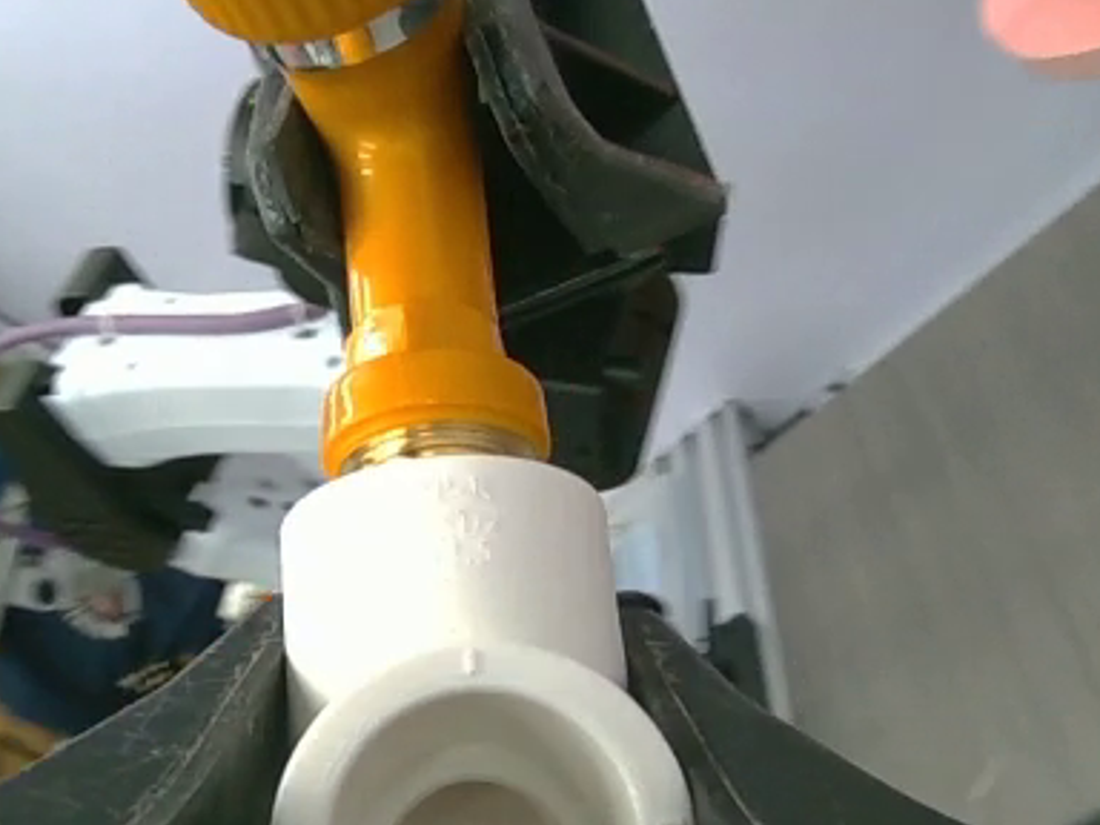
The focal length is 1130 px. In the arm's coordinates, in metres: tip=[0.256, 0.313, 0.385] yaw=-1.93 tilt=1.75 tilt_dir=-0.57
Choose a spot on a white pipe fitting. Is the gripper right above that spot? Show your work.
White pipe fitting: pixel (465, 803)
Spot straight below the gripper: below the image
Offset right in the image ≈ 0.012 m
Offset up in the image ≈ -0.043 m, ignoring height (the point only appears above the landing spot because of the viewpoint)
Image right, in the arm's axes = (cos(yaw), sin(yaw)) = (cos(-1.93), sin(-1.93)) = (-0.352, -0.936)
Image up, in the arm's axes = (-sin(yaw), cos(yaw)) = (0.936, -0.352)
Move = offset right · image right + offset up · image up = 0.012 · (-0.352, -0.936) + (-0.043) · (0.936, -0.352) = (-0.044, 0.004) m
New position = tip + move = (0.256, 0.313) + (-0.044, 0.004) = (0.212, 0.317) m
Length of the move = √((-0.044)² + 0.004²) = 0.044 m
Lined up (within 0.02 m)? 0.044 ≥ 0.02, so no
